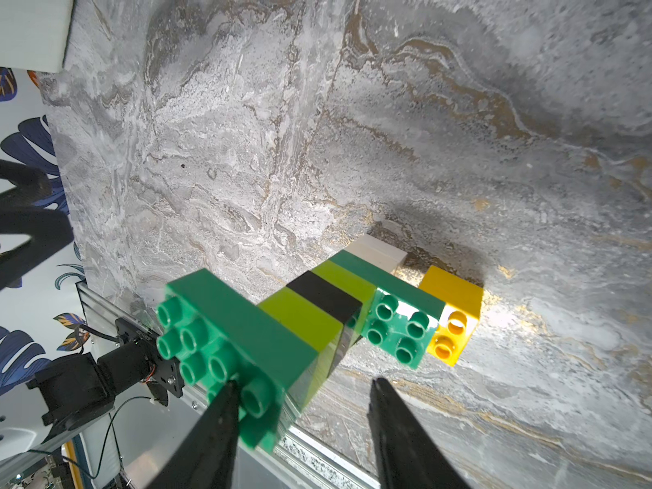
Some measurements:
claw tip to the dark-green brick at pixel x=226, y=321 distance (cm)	4
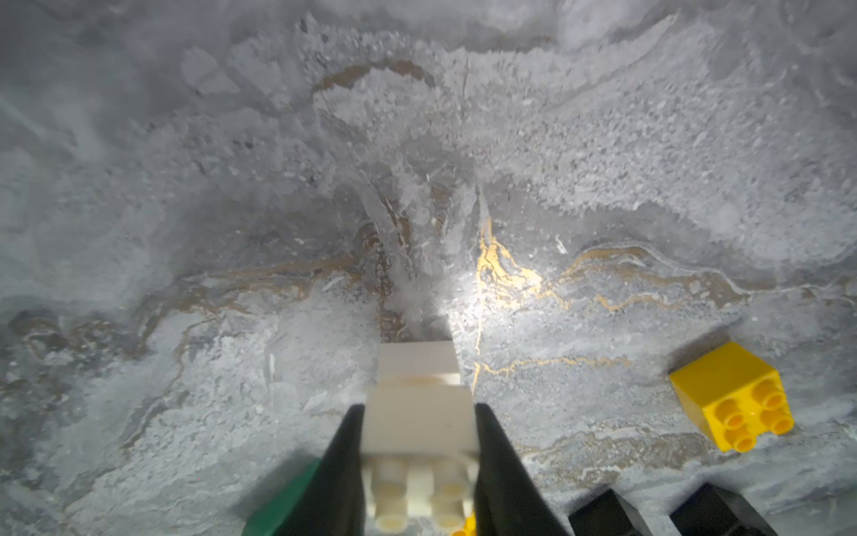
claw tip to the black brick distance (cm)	15
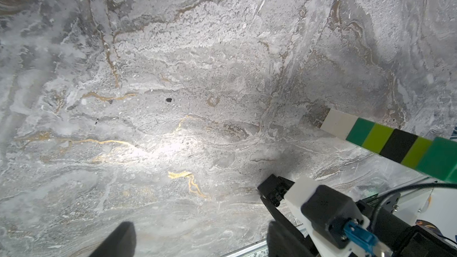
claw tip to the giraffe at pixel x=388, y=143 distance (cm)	24
